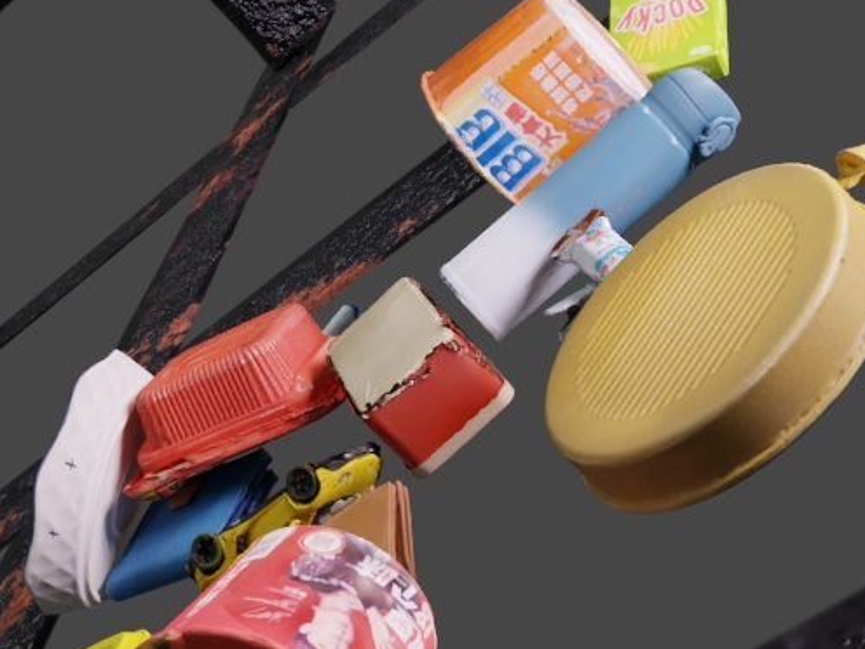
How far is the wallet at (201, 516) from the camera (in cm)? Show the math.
Edges: (111, 599), (264, 448)
Physical size parallel to the image plane: about 16.0 cm
Apparent size = sqrt((264 - 111)^2 + (599 - 448)^2) = 215 px
Focal length: about 1600 px
Depth = focal length * physical size / apparent size = 1600 * 16.0 / 215 = 119.1 cm
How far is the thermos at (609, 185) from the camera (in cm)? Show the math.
Edges: (467, 308), (721, 88)
Physical size parallel to the image plane: about 22.4 cm
Apparent size = sqrt((721 - 467)^2 + (308 - 88)^2) = 336 px
Depth = focal length * physical size / apparent size = 1600 * 22.4 / 336 = 106.7 cm
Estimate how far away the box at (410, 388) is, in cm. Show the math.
Edges: (359, 315), (471, 439)
Physical size parallel to the image plane: about 11.0 cm
Apparent size = sqrt((471 - 359)^2 + (439 - 315)^2) = 167 px
Depth = focal length * physical size / apparent size = 1600 * 11.0 / 167 = 105.4 cm
